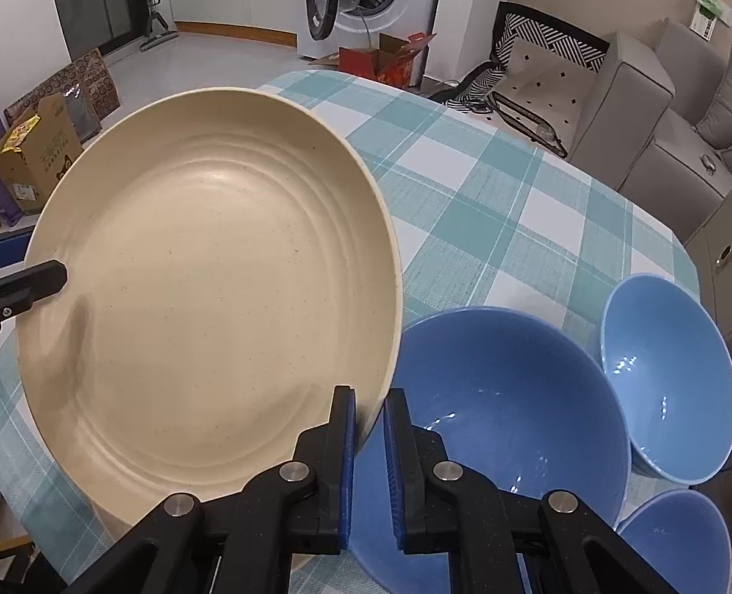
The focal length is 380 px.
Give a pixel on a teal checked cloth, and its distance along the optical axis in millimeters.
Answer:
[502, 203], 386 millimeters

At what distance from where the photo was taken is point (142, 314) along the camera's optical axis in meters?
0.16

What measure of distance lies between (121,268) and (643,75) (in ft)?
3.81

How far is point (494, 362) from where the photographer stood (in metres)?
0.22

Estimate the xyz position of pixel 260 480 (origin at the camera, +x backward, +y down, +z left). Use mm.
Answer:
(-71, 39, 23)

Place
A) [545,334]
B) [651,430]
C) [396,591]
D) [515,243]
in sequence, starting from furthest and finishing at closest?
1. [515,243]
2. [651,430]
3. [545,334]
4. [396,591]

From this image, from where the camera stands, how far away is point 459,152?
43.0 centimetres

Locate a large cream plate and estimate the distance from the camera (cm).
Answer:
(209, 307), 15.5 cm

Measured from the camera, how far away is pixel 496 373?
22.1 cm

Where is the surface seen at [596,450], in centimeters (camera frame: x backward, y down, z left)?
(-17.7, 9.0, -13.7)

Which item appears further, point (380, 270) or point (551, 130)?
point (551, 130)

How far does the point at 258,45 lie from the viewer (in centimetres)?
160.7

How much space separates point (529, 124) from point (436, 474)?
159.8cm

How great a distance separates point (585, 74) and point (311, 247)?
6.112 ft

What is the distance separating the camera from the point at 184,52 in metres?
1.60

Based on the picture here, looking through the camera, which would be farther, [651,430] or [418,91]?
[418,91]

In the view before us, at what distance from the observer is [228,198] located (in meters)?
0.16

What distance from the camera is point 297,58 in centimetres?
150.0

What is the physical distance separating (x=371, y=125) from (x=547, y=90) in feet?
5.20
